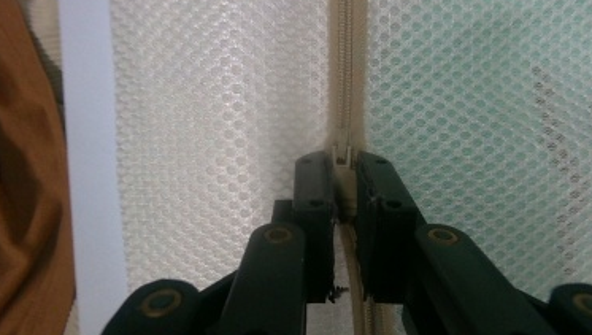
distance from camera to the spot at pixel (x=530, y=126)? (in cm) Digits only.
11.7
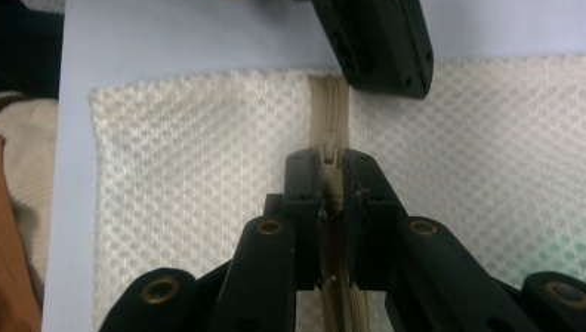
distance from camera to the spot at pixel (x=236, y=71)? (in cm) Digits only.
12.1
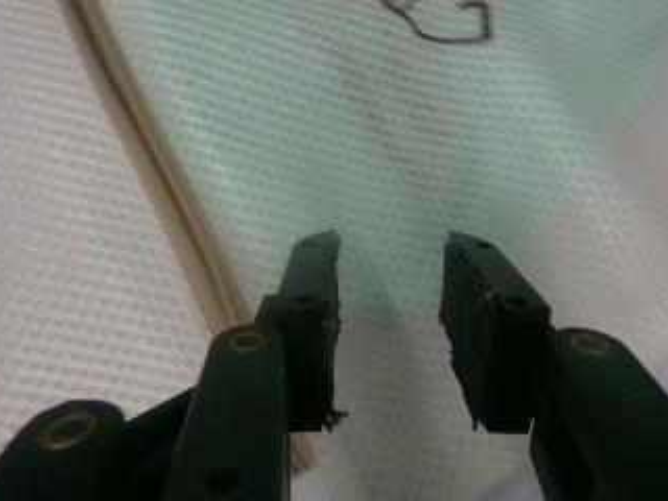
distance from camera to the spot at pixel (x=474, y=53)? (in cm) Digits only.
16.0
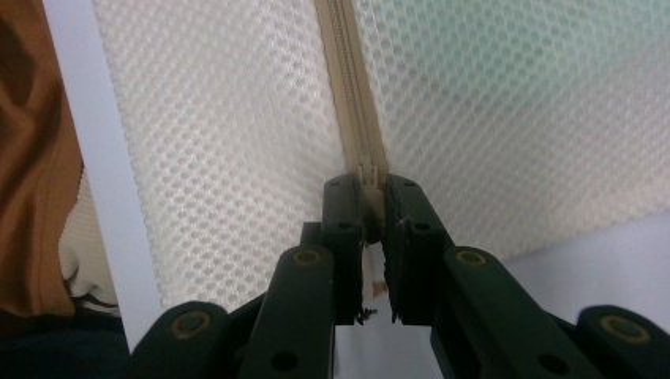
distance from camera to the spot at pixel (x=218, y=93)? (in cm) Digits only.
12.5
